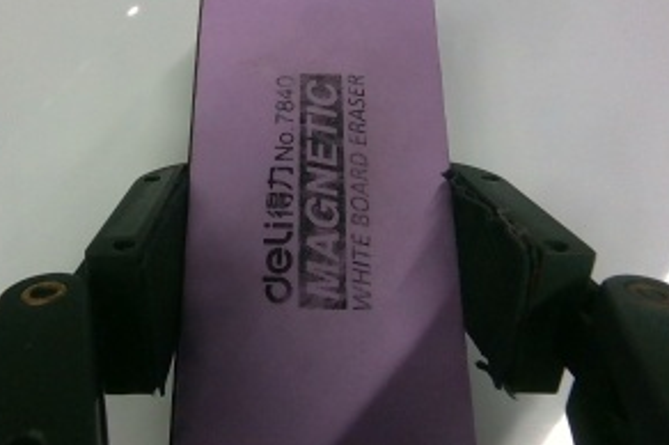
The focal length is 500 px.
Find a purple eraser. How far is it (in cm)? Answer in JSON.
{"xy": [324, 354], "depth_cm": 7.6}
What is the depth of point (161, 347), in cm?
7.4
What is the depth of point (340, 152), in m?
0.086
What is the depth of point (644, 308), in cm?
6.1
